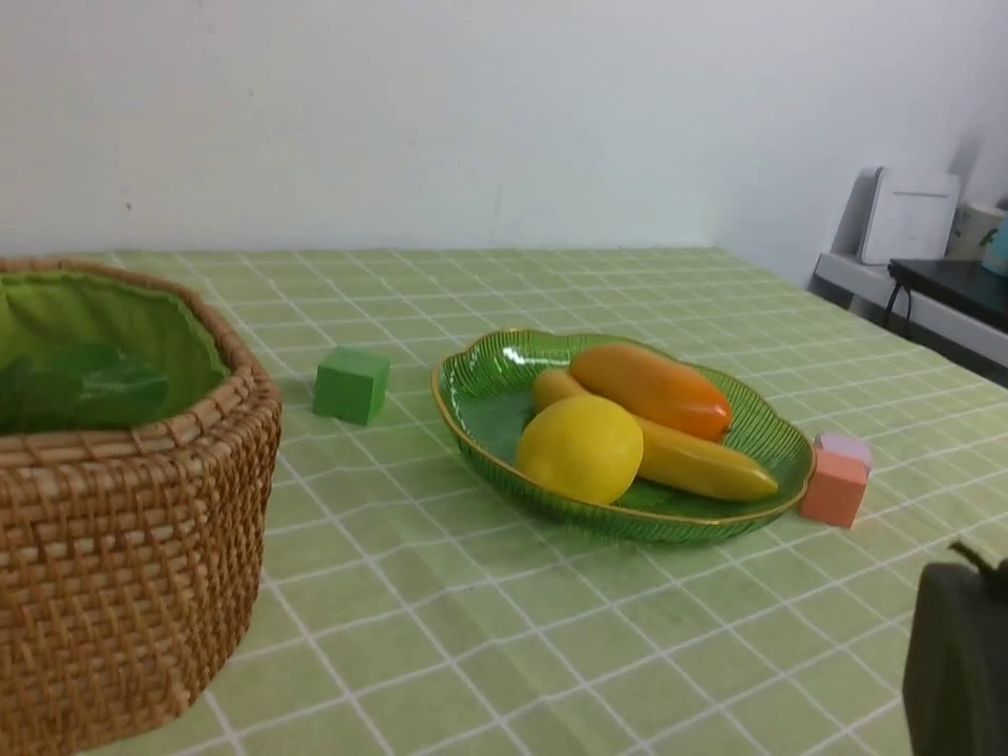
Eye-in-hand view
### Which object, the lemon or the green block @ (351,371), has the smaller real-world dimensions?
the green block

### How should the lemon @ (580,447) be displaced, using the camera's left/right, up/down and forward/back directions, so that it sits where the green block @ (351,371) is? In mm, please.
left 142 millimetres / up 44 millimetres / forward 57 millimetres

